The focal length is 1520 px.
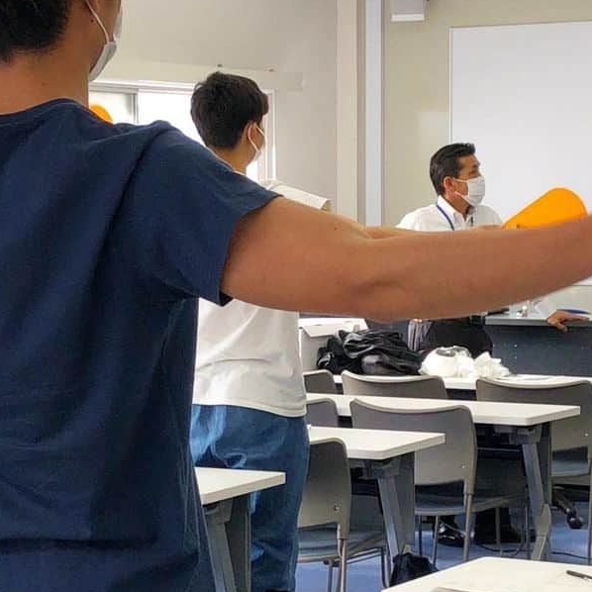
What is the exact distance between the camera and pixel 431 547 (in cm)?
720

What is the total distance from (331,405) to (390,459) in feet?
2.91

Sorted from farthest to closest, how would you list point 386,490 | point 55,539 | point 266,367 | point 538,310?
point 538,310, point 386,490, point 266,367, point 55,539

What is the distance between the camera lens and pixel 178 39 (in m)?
8.47

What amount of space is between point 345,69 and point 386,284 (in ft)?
28.8

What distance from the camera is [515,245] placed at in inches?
41.6

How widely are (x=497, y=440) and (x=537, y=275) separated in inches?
193

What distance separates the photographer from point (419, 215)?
7.28m

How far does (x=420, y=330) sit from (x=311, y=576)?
1.25m

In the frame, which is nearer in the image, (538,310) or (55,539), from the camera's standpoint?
(55,539)

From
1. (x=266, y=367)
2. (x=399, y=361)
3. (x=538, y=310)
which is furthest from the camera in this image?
(x=538, y=310)

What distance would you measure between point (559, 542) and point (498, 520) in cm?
60

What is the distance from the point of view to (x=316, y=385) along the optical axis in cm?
661

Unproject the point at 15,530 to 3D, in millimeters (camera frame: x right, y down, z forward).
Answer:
(-222, 185, 1224)

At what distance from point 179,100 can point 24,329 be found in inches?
301

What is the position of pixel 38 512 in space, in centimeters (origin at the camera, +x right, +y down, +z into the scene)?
(-20, 17, 122)

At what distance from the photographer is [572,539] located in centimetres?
748

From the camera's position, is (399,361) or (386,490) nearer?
(386,490)

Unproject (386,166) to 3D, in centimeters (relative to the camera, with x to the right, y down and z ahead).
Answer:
(58, -83, 974)

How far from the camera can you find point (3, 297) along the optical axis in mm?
1230

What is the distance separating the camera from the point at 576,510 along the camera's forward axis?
26.0 feet

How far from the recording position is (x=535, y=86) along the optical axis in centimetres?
902

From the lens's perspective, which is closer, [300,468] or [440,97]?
[300,468]
